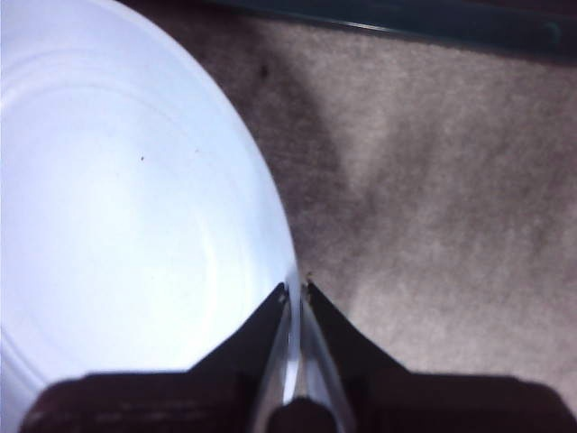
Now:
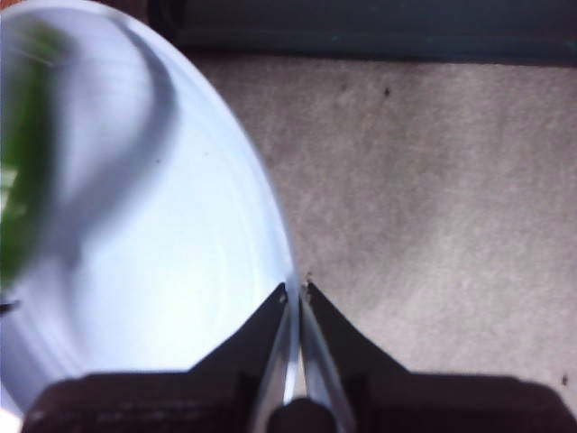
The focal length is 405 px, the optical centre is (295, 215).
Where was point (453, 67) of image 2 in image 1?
[364, 42]
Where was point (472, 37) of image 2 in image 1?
out of view
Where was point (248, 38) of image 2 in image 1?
out of view
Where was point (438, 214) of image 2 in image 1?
[329, 268]
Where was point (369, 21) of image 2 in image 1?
out of view
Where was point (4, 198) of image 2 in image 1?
out of view
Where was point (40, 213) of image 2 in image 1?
out of view
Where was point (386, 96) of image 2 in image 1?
[262, 78]
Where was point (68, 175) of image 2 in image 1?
out of view
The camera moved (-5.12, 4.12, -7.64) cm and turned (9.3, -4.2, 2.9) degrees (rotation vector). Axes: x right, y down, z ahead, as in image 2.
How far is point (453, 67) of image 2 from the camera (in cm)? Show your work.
In image 1: (364, 42)
Lens distortion: small
With the camera's turn undone = (364, 42) rotated by (-9.3, 4.2, -2.9) degrees = (383, 110)
Shift in x = 383 - 453 = -70 px
Pixels from centre = 383 - 295 = 88 px
Depth = (focal length × move right - pixels from centre × move ahead) / shift = (405 × (-5.12) - 88 × (-7.64)) / (-70) = (-2073.6 - (-672.32)) / (-70) = -1401.28 / (-70) = 20.0 cm
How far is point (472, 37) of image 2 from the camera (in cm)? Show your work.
In image 1: out of view, so can't triangulate
Depth ≈ 19.8 cm
